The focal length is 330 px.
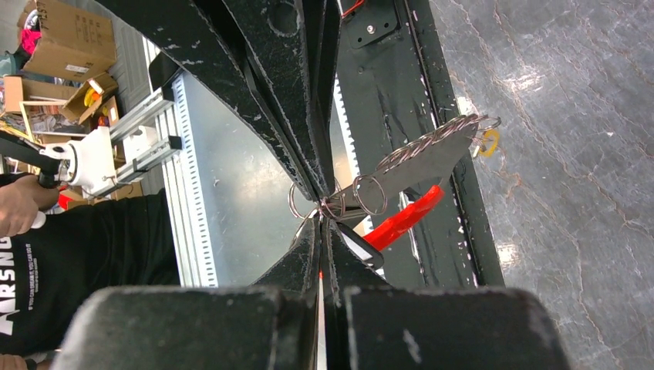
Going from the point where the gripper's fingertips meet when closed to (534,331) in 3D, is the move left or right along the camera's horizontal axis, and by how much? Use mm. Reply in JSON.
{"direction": "right", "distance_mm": 22}

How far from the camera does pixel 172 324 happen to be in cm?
3.2

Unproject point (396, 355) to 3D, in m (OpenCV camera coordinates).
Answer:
(0.007, 0.016, 0.030)

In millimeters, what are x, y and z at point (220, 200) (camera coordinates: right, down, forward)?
(-200, 27, 630)

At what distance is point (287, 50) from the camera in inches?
3.55

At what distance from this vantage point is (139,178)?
796mm

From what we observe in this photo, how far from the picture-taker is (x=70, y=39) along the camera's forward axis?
90.34 inches

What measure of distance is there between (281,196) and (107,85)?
2.550 metres

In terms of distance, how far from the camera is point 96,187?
81.7 cm

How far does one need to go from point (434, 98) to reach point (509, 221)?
0.169 metres

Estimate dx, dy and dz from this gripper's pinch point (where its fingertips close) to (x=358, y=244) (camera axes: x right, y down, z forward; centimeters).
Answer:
(1.7, 1.0, 0.4)

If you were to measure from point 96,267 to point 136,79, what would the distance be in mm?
1939

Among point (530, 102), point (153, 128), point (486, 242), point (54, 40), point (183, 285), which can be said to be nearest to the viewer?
point (530, 102)

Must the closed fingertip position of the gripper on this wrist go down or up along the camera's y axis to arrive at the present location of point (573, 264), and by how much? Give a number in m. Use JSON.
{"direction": "down", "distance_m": 0.062}

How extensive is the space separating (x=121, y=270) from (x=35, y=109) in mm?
2410

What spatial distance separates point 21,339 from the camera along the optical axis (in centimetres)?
76.3

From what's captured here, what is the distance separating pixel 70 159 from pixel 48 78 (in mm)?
2572

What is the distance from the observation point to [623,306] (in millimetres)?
310

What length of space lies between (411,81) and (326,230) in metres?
0.345

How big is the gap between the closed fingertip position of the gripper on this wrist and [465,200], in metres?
0.296

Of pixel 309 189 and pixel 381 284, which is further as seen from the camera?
pixel 309 189

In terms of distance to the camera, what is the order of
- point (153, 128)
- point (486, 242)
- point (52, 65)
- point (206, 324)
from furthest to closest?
point (52, 65), point (153, 128), point (486, 242), point (206, 324)

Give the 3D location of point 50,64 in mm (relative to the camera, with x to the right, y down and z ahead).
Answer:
(-1999, -883, 2391)

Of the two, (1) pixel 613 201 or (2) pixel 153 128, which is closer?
(1) pixel 613 201

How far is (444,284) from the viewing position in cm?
40.1

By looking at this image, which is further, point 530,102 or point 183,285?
point 183,285

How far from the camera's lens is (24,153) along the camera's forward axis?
2.344 feet
